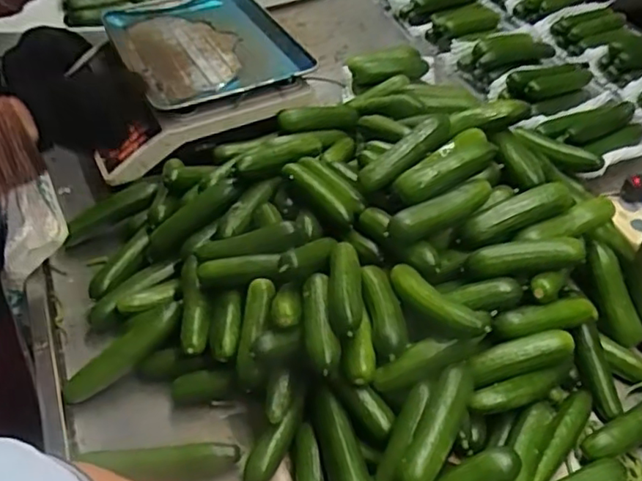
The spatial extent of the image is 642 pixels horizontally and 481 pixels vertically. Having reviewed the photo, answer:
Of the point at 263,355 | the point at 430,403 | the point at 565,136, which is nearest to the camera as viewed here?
the point at 430,403

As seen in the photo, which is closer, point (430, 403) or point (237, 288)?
point (430, 403)

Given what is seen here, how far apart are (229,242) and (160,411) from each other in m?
0.18

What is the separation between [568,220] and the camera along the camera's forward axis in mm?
560

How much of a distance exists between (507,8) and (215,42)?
22.66 inches

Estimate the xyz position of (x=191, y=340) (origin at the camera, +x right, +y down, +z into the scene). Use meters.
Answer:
(-0.124, 0.098, 0.576)

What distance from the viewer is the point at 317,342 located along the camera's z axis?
505mm

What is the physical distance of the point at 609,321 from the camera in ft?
1.85

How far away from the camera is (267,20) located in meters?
0.91

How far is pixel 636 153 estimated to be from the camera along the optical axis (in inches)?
30.60

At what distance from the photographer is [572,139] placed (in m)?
0.79

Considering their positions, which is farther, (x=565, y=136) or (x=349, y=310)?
(x=565, y=136)

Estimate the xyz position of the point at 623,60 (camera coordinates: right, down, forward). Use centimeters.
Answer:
(47.3, -28.2, 90.2)

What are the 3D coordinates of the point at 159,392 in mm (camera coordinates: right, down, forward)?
(-164, 156, 606)

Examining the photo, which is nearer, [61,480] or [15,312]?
[61,480]

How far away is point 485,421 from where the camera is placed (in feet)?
1.70

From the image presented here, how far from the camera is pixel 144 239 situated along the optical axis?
717 mm

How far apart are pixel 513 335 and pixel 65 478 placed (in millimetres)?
382

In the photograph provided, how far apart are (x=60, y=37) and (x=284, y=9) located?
15.89 inches

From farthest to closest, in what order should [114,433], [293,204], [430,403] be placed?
1. [293,204]
2. [114,433]
3. [430,403]

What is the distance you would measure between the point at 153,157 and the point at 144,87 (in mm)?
112

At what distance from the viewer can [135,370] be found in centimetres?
60.6

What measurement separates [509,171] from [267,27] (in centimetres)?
47.4
